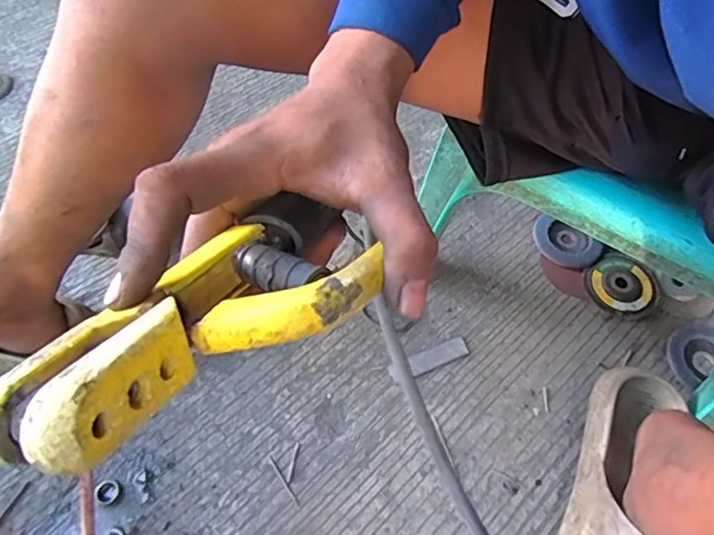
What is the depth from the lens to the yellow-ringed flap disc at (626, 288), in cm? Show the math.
Opposite edges: (596, 262), (649, 311)
True span parallel to the image plane ≈ 9.4 cm
Apparent span = sqrt((649 - 596)^2 + (311 - 262)^2) = 72 px
Focal length ≈ 550 px
Distance from the camera = focal length * true span / apparent span = 550 * 9.4 / 72 = 71.8 cm
